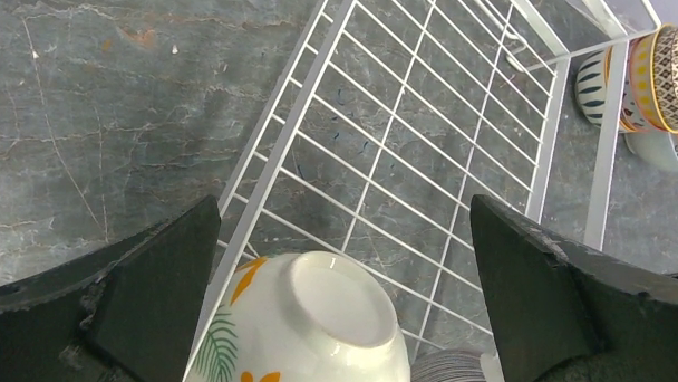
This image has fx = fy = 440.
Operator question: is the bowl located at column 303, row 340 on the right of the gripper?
No.
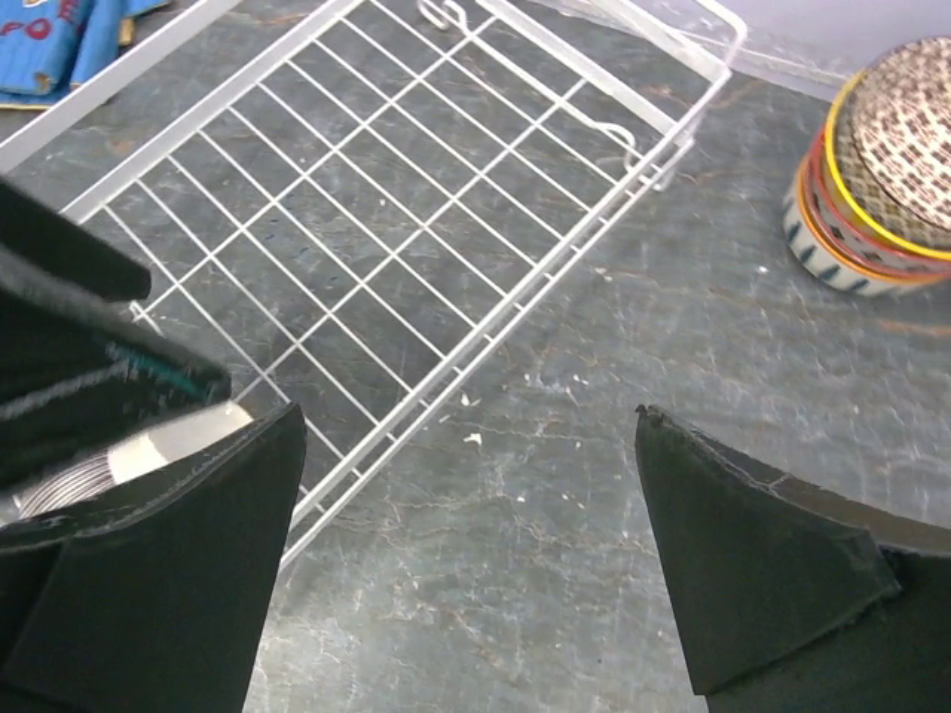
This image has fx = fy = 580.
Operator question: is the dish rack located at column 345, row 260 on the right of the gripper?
No.
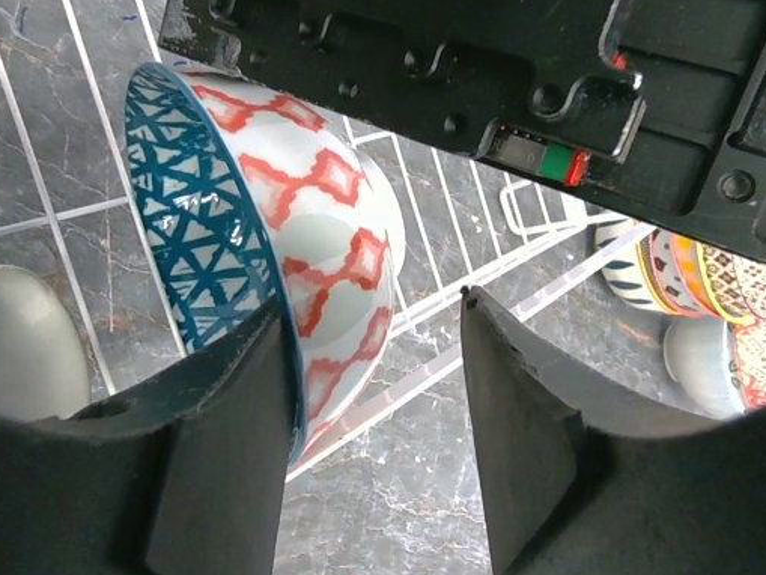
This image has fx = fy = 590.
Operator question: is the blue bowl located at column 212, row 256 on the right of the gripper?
No.
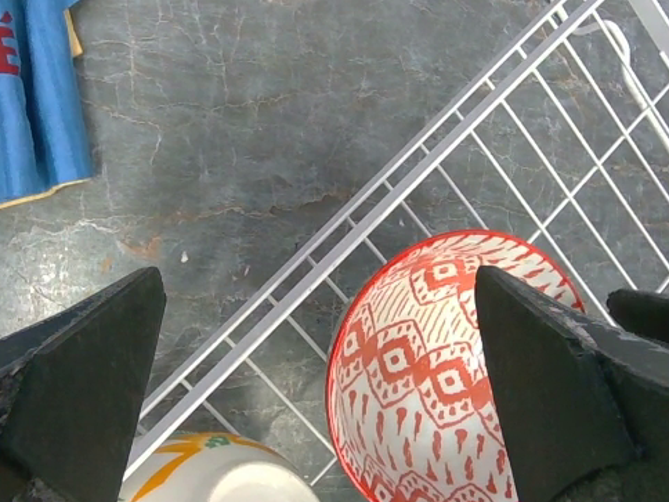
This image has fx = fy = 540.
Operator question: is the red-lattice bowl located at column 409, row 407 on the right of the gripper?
Yes.
